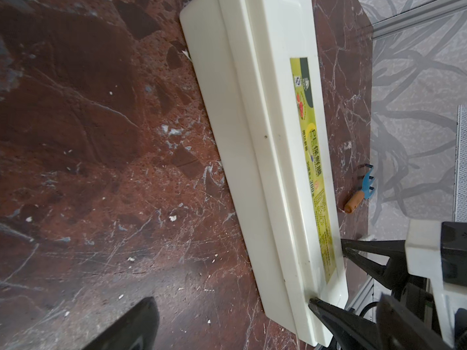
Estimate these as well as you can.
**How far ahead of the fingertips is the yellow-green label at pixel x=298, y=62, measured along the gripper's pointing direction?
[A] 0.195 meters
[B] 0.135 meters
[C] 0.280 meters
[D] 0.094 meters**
B

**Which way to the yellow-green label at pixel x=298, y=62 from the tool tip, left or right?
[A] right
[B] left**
A

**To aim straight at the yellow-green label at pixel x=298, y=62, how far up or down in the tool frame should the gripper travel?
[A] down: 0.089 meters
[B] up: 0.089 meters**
B

